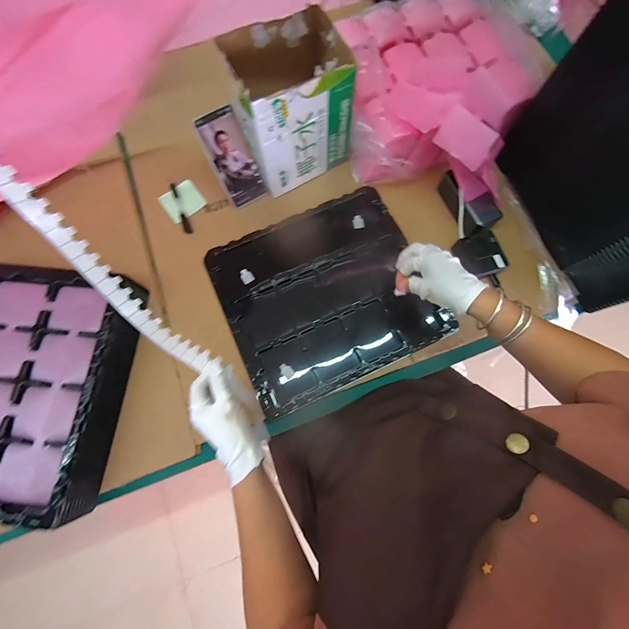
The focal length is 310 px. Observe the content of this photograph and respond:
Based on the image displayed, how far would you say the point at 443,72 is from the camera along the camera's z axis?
558mm

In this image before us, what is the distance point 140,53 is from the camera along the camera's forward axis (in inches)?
21.79

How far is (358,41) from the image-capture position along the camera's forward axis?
0.602 metres

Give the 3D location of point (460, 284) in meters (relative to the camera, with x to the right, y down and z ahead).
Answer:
(0.200, -0.041, 0.419)

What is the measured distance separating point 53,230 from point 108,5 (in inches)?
15.70

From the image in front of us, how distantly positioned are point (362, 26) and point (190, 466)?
34.59 inches

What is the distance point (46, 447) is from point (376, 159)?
0.706 metres

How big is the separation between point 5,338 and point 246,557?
19.45 inches

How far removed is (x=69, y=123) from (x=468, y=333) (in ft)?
2.748

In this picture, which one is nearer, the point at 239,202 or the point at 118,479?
the point at 118,479

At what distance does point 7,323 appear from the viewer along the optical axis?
0.494m

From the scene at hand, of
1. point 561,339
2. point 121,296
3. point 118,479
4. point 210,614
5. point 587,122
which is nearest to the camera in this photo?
point 561,339

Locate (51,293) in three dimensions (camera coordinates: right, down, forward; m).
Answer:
(-0.433, -0.035, 0.504)

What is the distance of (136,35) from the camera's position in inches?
20.87

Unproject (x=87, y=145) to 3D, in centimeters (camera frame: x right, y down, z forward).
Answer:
(-46.2, -34.4, 62.2)

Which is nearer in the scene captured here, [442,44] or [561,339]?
[561,339]

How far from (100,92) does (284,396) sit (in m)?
0.659

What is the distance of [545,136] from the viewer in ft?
2.094

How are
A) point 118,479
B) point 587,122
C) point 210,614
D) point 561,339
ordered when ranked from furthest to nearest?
point 210,614 → point 587,122 → point 118,479 → point 561,339

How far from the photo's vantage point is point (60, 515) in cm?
42.5

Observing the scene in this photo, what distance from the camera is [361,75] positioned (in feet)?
1.816

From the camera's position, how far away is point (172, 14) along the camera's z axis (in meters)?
0.522

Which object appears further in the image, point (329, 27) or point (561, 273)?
point (561, 273)
